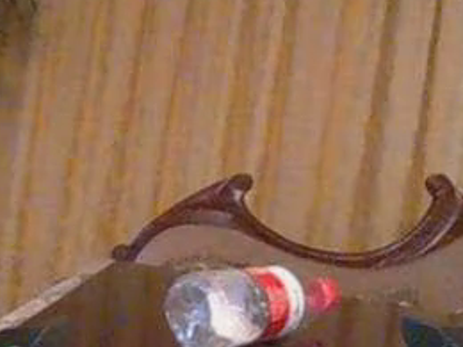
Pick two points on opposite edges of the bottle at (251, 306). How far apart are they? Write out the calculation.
Real size ≈ 6.0 cm
Endpoints: (243, 270), (260, 341)
Apparent size = √((260 - 243)² + (341 - 270)²) = 73 px
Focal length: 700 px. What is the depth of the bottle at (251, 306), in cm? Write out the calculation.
Distance from the camera = focal length · real size / apparent size = 700 · 6.0 / 73 = 57.5 cm
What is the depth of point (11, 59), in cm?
258.5
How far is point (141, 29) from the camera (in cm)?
255.5
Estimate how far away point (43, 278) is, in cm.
258.3
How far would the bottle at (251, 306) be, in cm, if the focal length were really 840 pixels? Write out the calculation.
Distance from the camera = focal length · real size / apparent size = 840 · 6.0 / 73 = 69.0 cm
